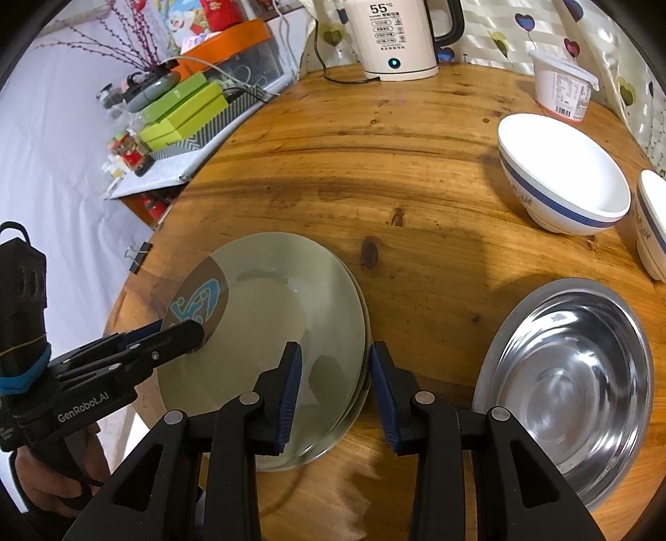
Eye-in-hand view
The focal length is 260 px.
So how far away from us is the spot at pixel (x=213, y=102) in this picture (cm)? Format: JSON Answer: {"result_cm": 42}
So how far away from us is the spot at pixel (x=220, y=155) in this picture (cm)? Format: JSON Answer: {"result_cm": 36}
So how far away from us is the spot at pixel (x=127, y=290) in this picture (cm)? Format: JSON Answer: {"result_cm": 27}
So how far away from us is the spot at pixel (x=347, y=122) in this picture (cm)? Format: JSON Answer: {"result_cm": 28}
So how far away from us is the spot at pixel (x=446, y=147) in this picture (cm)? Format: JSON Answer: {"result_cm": 21}
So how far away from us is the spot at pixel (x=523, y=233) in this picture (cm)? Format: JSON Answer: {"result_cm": 15}
